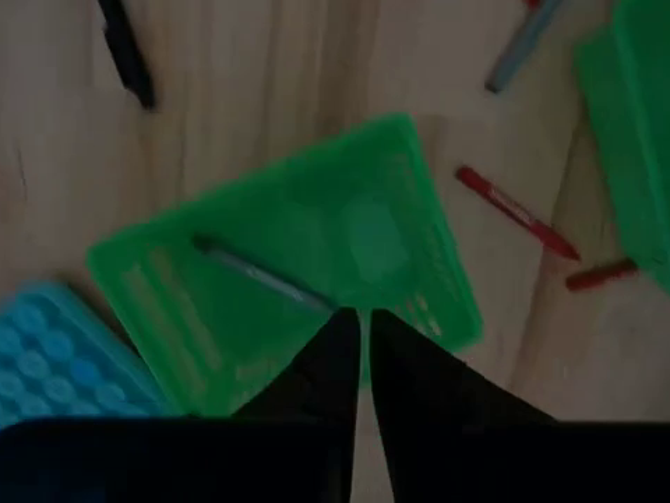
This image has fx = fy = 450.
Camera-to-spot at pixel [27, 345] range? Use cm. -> Approximately 24.0 centimetres.
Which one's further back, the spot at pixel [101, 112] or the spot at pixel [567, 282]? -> The spot at pixel [567, 282] is deeper.
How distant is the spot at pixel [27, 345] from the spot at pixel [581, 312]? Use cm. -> It comes to 31.9 centimetres.
